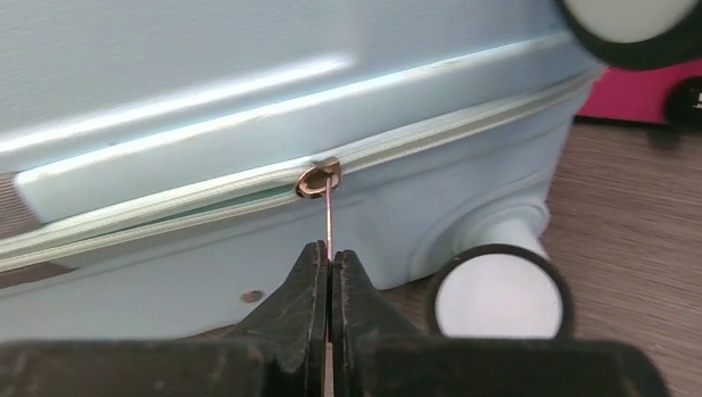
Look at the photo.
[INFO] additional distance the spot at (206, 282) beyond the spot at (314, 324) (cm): 9.2
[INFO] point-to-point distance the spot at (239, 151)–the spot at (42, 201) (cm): 5.4
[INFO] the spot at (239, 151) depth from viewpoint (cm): 13.6
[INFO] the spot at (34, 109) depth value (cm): 11.7
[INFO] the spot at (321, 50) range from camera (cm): 13.0
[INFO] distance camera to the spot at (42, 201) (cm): 12.8
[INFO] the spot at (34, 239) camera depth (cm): 13.3
